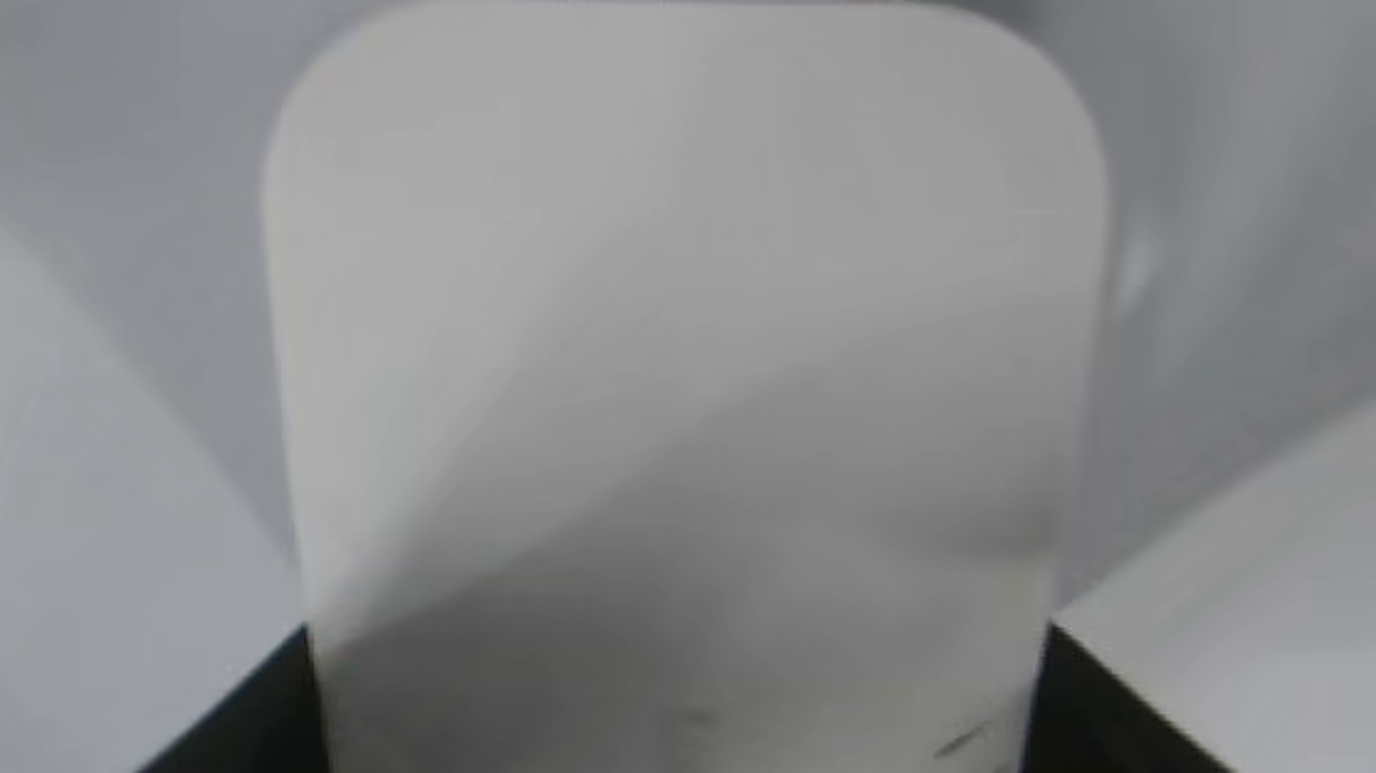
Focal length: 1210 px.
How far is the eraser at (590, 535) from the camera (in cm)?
9.4
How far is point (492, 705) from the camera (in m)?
0.100
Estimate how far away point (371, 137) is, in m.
0.084
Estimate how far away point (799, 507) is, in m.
0.093
